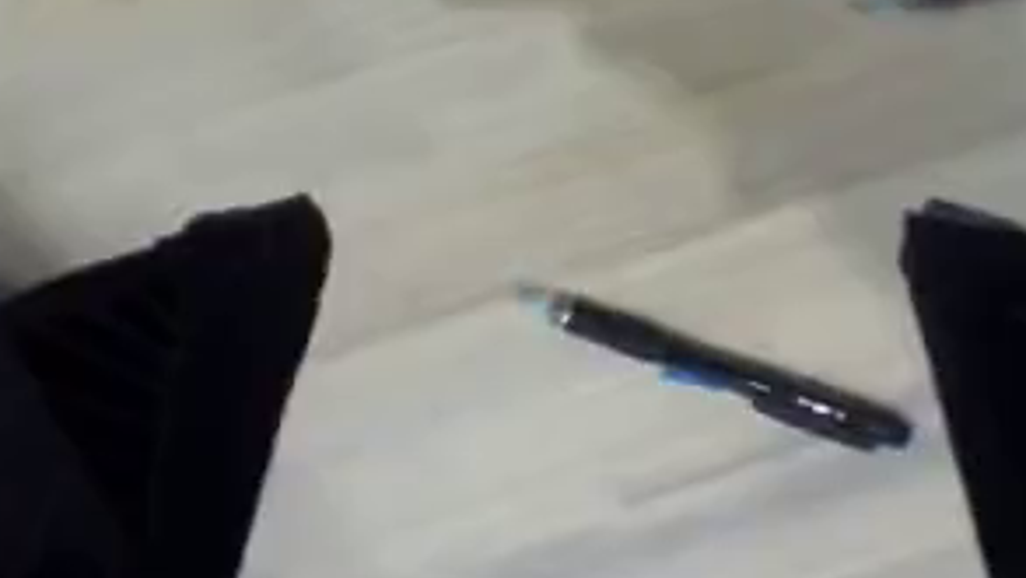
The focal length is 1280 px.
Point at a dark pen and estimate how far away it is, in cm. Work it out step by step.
Pixel: (793, 401)
Opposite edges: (528, 303), (906, 440)
Size in pixels = √((906 − 528)² + (440 − 303)²) = 402 px
Actual size ≈ 13.9 cm
Depth = focal length × actual size / size in pixels = 1280 × 13.9 / 402 = 44.3 cm
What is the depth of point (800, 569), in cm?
46.8
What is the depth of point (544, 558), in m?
0.47
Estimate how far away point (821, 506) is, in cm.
46.1
